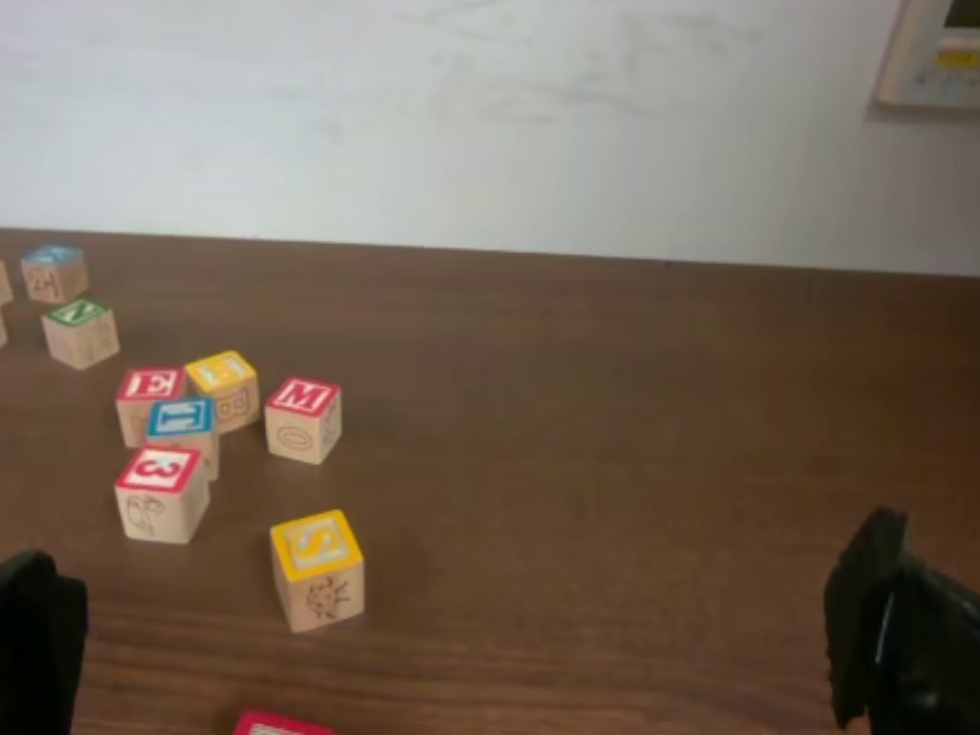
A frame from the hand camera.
the yellow block at x=313, y=541 breadth (inches):
1.2
the yellow block at x=313, y=541 camera distance (inches):
11.3
